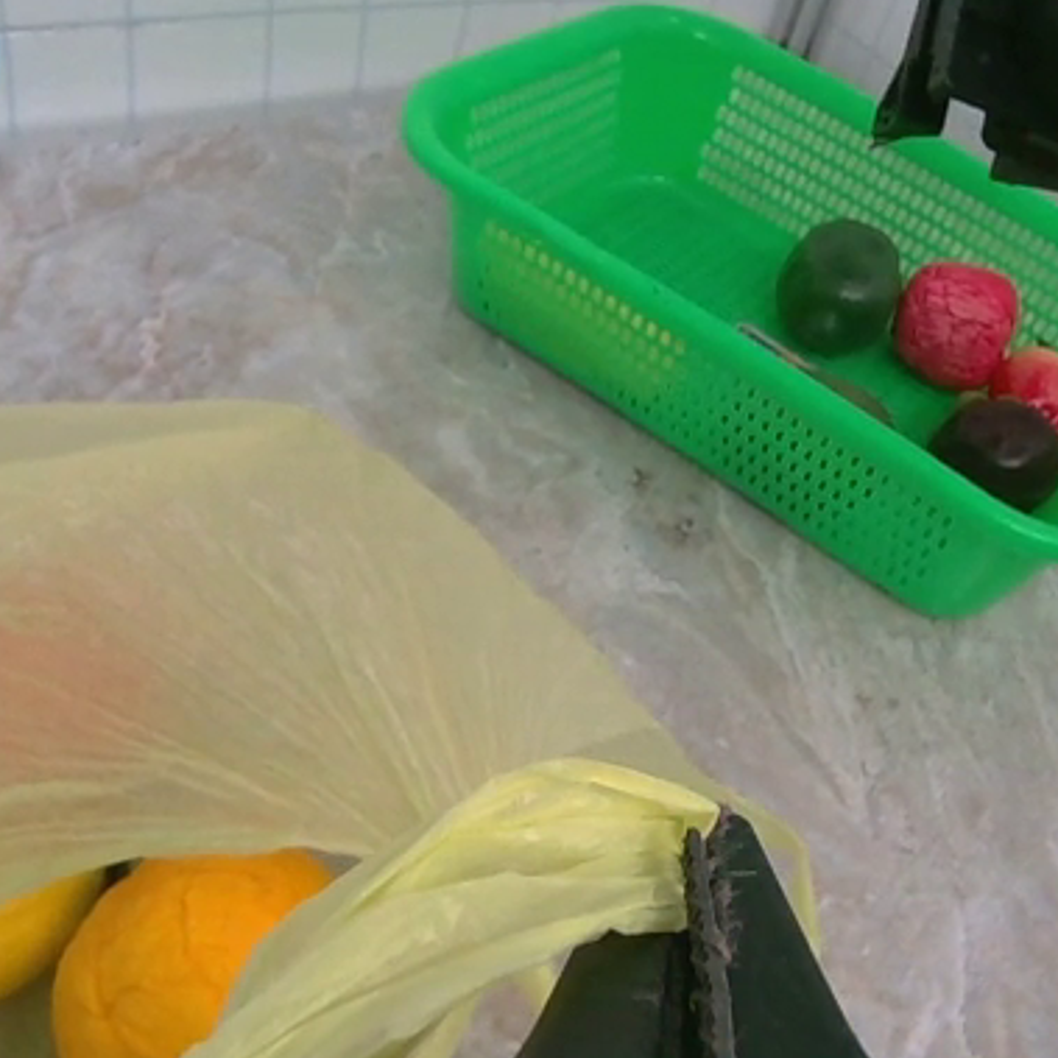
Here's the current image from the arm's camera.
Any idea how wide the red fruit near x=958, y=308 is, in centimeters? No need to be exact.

Around 6 centimeters, I'd say.

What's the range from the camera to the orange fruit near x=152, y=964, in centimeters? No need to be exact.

Its depth is about 26 centimeters.

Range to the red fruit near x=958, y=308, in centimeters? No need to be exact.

About 56 centimeters from the camera.

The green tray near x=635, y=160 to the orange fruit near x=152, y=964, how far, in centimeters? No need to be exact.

Best guess: 52 centimeters.

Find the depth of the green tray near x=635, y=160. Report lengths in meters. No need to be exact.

It's 0.66 meters away.

